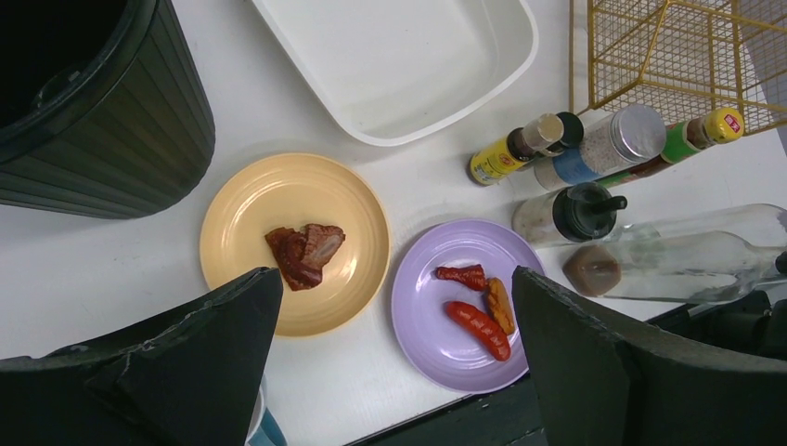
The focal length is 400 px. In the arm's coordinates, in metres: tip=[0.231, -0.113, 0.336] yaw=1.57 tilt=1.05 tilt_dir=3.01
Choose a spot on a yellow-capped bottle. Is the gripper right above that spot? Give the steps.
Yellow-capped bottle: pixel (520, 148)
Spot straight below the gripper: (334, 285)
Offset right in the image ≈ 0.172 m
Offset up in the image ≈ 0.136 m
Image right, in the arm's axes = (cos(yaw), sin(yaw)) = (cos(1.57), sin(1.57)) = (0.001, 1.000)
Image up, in the arm's axes = (-sin(yaw), cos(yaw)) = (-1.000, 0.001)
Move = offset right × image right + offset up × image up = 0.172 × (0.001, 1.000) + 0.136 × (-1.000, 0.001) = (-0.136, 0.172) m
Goal = tip + move = (0.231, -0.113) + (-0.136, 0.172) = (0.095, 0.059) m
Distance to move = √((-0.136)² + 0.172²) = 0.219 m
Lined up (within 0.02 m)? 0.219 ≥ 0.02, so no
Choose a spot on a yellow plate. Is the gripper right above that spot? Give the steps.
Yellow plate: pixel (296, 190)
Spot straight below the gripper: (334, 285)
Offset right in the image ≈ -0.046 m
Offset up in the image ≈ 0.107 m
Image right, in the arm's axes = (cos(yaw), sin(yaw)) = (cos(1.57), sin(1.57)) = (0.001, 1.000)
Image up, in the arm's axes = (-sin(yaw), cos(yaw)) = (-1.000, 0.001)
Move = offset right × image right + offset up × image up = -0.046 × (0.001, 1.000) + 0.107 × (-1.000, 0.001) = (-0.107, -0.046) m
Goal = tip + move = (0.231, -0.113) + (-0.107, -0.046) = (0.124, -0.159) m
Distance to move = √((-0.107)² + (-0.046)²) = 0.116 m
Lined up (within 0.02 m)? 0.116 ≥ 0.02, so no
